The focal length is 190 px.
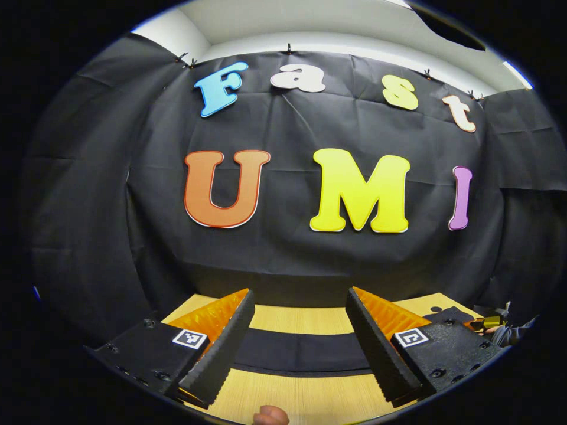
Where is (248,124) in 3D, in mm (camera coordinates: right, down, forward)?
(-130, -356, 601)

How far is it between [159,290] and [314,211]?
2.483ft

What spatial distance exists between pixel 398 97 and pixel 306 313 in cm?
103.4

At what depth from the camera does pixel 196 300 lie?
62.2 cm

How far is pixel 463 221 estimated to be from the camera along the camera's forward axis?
495mm

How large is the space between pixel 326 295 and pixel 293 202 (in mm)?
389

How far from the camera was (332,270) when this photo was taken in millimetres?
575

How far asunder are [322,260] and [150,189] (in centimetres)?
69.3

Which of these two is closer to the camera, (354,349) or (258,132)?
(354,349)

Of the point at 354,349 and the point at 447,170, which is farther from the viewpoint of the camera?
the point at 447,170

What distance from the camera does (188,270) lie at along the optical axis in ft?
2.008

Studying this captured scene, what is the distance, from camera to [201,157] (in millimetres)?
605

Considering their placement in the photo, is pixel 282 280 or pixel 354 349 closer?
pixel 354 349

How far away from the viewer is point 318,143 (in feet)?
1.880

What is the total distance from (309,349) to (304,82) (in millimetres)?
1018

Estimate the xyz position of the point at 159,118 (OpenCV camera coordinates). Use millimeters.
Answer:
(-544, -452, 579)

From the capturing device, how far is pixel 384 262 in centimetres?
56.5

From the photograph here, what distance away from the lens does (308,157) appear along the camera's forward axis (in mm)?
576

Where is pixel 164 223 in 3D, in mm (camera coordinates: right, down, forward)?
(-444, 43, 601)

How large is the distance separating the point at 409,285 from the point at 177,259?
0.903 m

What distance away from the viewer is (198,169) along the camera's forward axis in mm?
604
